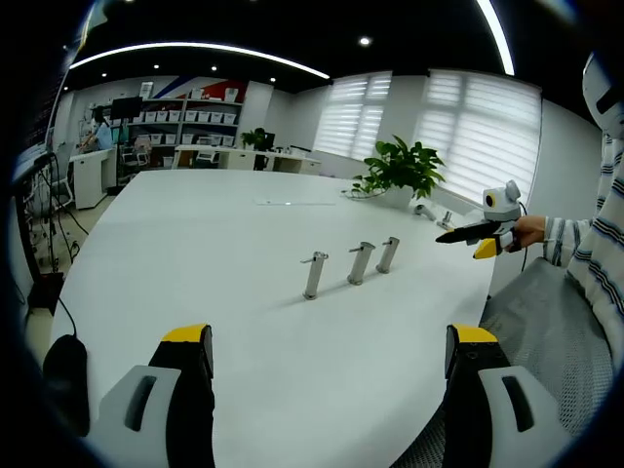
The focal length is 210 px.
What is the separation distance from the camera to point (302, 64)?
302.2 centimetres

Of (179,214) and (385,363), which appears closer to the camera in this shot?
(385,363)

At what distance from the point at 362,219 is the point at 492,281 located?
2.183 meters

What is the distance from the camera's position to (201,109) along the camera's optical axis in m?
3.514

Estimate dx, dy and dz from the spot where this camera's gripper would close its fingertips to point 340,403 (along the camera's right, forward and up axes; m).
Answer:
(0.009, 0.019, -0.082)

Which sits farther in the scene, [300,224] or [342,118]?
[342,118]

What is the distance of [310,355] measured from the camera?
0.178 m

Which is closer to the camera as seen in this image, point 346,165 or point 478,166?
point 478,166

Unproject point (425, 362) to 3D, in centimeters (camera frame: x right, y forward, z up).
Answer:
(11.4, 18.7, -14.3)

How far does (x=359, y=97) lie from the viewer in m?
3.194

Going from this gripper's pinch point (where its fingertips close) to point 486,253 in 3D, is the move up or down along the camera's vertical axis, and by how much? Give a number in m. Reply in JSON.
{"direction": "up", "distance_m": 0.033}

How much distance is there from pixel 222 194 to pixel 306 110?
16.145ft

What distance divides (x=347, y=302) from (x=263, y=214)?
12.77 inches

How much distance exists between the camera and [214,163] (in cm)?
381.2

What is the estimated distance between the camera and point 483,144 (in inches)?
69.81

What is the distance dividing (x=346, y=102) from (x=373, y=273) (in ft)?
13.596

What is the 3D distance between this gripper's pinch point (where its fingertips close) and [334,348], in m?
0.094

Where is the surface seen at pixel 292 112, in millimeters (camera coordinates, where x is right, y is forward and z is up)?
(-947, 4889, 3462)

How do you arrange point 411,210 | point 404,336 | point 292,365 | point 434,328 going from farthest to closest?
point 411,210, point 434,328, point 404,336, point 292,365

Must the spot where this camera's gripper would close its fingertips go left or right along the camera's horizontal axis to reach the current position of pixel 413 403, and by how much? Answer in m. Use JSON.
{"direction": "right", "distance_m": 0.080}

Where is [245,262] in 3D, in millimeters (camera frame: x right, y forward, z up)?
(-122, 292, -37)

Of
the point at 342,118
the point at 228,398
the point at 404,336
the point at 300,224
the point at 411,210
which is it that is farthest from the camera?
the point at 342,118

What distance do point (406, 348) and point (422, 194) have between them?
97.9 cm

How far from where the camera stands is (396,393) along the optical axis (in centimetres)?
14.8

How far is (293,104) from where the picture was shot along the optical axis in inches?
189.62

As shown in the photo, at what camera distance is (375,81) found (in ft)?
9.354

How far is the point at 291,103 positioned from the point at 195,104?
8.814ft
